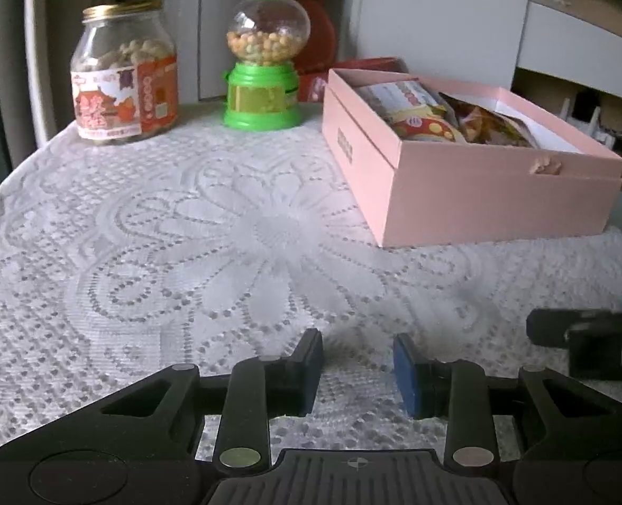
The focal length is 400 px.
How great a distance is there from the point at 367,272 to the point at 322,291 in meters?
0.030

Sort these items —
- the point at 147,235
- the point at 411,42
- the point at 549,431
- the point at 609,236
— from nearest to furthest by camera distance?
the point at 549,431
the point at 147,235
the point at 609,236
the point at 411,42

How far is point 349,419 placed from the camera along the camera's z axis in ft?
0.463

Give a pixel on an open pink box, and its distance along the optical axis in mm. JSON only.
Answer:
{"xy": [487, 194], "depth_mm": 221}

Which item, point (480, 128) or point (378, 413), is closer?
point (378, 413)

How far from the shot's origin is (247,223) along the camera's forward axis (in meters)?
0.246

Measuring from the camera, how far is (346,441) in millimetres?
133

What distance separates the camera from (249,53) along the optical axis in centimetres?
35.2

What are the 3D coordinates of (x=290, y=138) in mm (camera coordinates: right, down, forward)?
(-21, -108, 366)

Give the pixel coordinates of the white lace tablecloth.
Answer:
(197, 241)

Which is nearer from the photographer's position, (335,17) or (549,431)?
(549,431)

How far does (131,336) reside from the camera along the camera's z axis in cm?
16.7

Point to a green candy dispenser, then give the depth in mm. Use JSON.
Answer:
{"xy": [265, 56], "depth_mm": 353}

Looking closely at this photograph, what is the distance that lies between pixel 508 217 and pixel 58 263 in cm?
28.3

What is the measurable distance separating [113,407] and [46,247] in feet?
0.630

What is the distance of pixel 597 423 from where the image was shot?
0.057 m

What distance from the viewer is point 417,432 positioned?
136mm

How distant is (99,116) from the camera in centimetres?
33.3

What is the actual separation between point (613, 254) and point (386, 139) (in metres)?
0.198

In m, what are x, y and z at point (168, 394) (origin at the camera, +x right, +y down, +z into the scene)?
(-0.032, 0.032, 0.081)
